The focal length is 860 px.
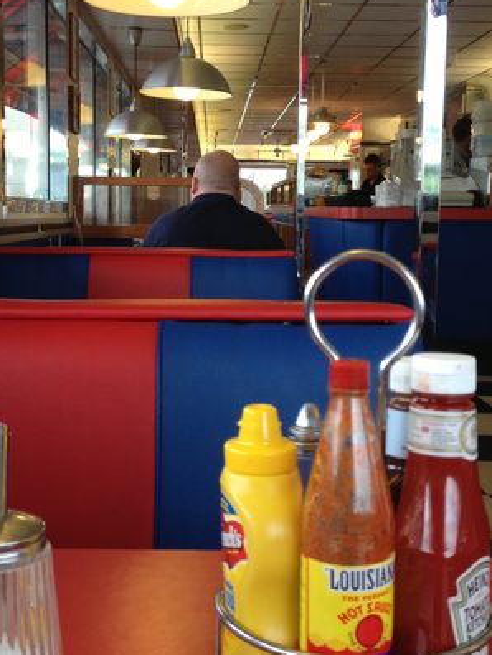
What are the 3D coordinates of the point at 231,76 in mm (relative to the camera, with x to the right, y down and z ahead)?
(-199, -3565, 12038)

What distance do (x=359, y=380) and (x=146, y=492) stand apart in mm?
850

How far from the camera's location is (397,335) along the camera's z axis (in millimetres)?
1424

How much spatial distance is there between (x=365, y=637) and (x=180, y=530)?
31.5 inches

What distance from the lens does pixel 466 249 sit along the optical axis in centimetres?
559

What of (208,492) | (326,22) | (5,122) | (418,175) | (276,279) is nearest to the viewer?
(208,492)

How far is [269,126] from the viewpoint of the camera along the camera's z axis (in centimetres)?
1948

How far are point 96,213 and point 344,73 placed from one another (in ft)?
13.9

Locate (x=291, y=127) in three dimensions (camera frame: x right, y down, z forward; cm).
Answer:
(104, -456, 1943)

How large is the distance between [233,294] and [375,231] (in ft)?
9.67

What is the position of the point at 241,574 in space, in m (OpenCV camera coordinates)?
(0.00, 0.18, 0.64)

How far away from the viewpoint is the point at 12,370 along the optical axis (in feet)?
4.53

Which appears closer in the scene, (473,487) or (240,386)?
(473,487)

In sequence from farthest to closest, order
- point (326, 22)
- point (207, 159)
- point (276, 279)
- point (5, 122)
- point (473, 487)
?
point (326, 22)
point (5, 122)
point (207, 159)
point (276, 279)
point (473, 487)

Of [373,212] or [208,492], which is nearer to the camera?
[208,492]

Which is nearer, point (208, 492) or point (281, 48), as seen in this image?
point (208, 492)

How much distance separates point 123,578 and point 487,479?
280 cm

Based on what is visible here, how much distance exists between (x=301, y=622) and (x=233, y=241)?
3.35 m

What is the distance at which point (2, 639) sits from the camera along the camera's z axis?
0.56 meters

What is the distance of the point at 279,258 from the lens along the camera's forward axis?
343 centimetres

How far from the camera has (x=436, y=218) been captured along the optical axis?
5.66 feet

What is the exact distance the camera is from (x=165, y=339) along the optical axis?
4.60ft

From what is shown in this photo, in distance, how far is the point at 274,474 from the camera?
62cm
